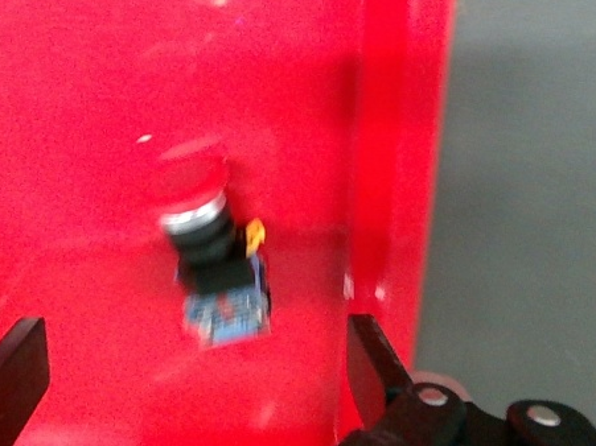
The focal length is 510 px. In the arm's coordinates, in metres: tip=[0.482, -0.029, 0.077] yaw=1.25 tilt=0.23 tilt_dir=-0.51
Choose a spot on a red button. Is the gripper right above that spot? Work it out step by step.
Red button: at (208, 263)
Going straight down, the gripper lands at: (211, 271)
Offset right in the picture ≈ -0.001 m
Offset up in the picture ≈ 0.003 m
Picture right, in the arm's axes = (cos(yaw), sin(yaw)) = (cos(1.25), sin(1.25)) = (0.315, 0.949)
Picture up, in the arm's axes = (-sin(yaw), cos(yaw)) = (-0.949, 0.315)
Move = offset right × picture right + offset up × picture up = -0.001 × (0.315, 0.949) + 0.003 × (-0.949, 0.315) = (-0.003, 0.000) m
Target = tip + move = (0.482, -0.029) + (-0.003, 0.000) = (0.479, -0.029) m
Length of the move = √((-0.003)² + 0.000²) = 0.003 m
Lined up (within 0.02 m)? 0.003 < 0.02, so yes
